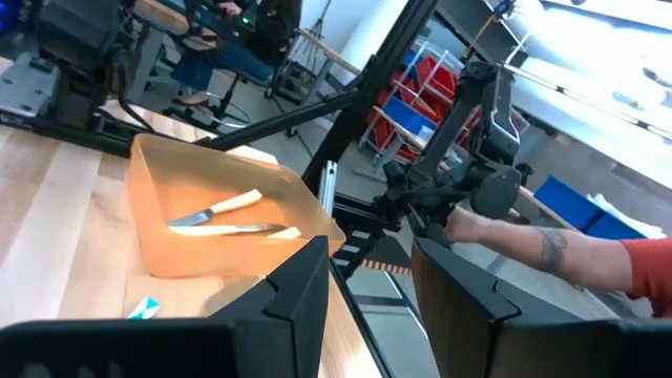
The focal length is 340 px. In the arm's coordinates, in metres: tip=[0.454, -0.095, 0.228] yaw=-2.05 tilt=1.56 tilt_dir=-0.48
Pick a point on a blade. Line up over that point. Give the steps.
Blade: at (202, 216)
Going straight down, the gripper lands: below the picture
Offset right in the picture ≈ -0.096 m
Offset up in the picture ≈ 0.305 m
Picture right, in the arm's axes = (cos(yaw), sin(yaw)) = (cos(-2.05), sin(-2.05)) = (-0.461, -0.887)
Picture up, in the arm's axes = (-sin(yaw), cos(yaw)) = (0.887, -0.461)
Move = offset right · picture right + offset up · picture up = -0.096 · (-0.461, -0.887) + 0.305 · (0.887, -0.461) = (0.315, -0.055) m
Goal = tip + move = (0.454, -0.095) + (0.315, -0.055) = (0.769, -0.150) m
Distance to move = √(0.315² + (-0.055)²) = 0.320 m
Lined up to begin with (within 0.02 m)? 0.320 ≥ 0.02, so no
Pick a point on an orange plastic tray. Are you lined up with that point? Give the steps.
Orange plastic tray: at (185, 176)
Going straight down, the gripper lands: below the picture
Offset right in the picture ≈ -0.148 m
Offset up in the picture ≈ 0.357 m
Picture right, in the arm's axes = (cos(yaw), sin(yaw)) = (cos(-2.05), sin(-2.05)) = (-0.461, -0.887)
Picture up, in the arm's axes = (-sin(yaw), cos(yaw)) = (0.887, -0.461)
Move = offset right · picture right + offset up · picture up = -0.148 · (-0.461, -0.887) + 0.357 · (0.887, -0.461) = (0.385, -0.033) m
Goal = tip + move = (0.454, -0.095) + (0.385, -0.033) = (0.839, -0.128) m
Distance to move = √(0.385² + (-0.033)²) = 0.386 m
Lined up (within 0.02 m)? 0.386 ≥ 0.02, so no
